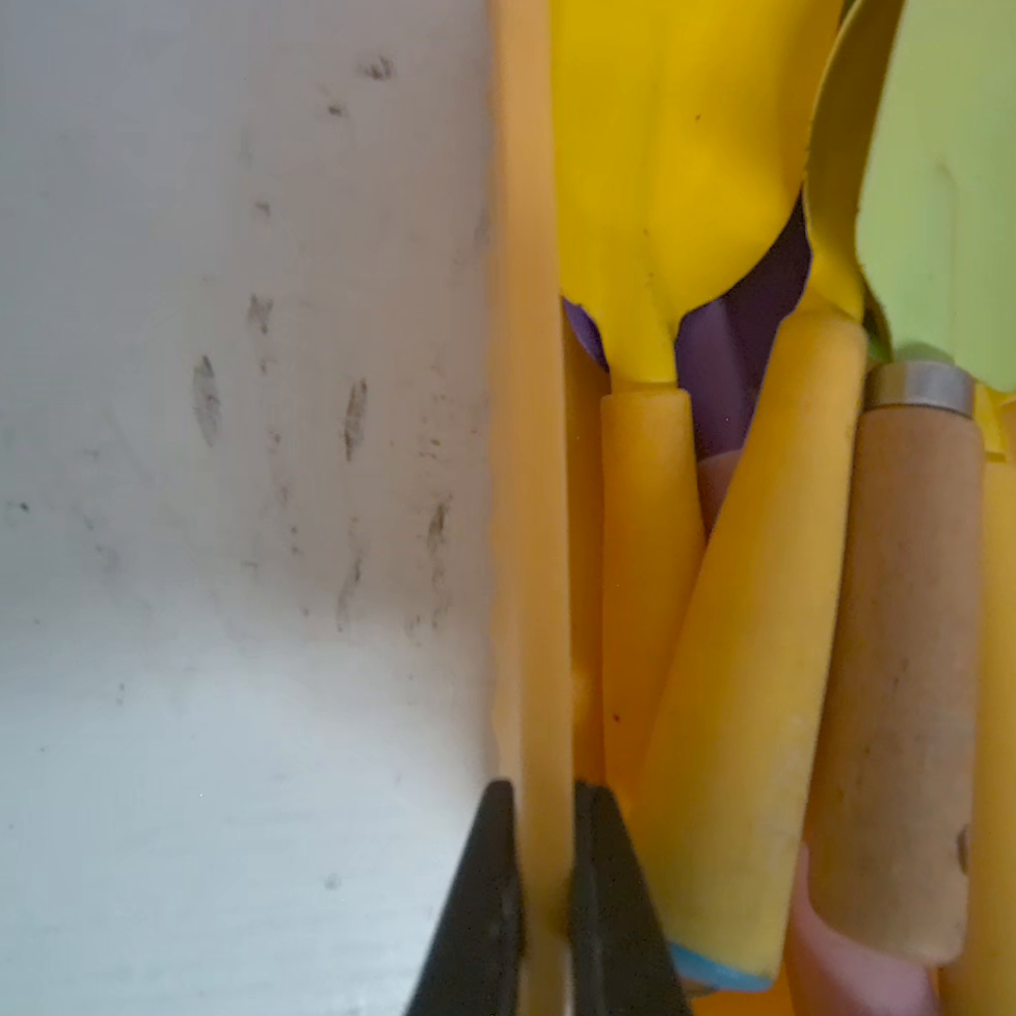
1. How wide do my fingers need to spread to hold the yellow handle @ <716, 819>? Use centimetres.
It's about 2.4cm across.
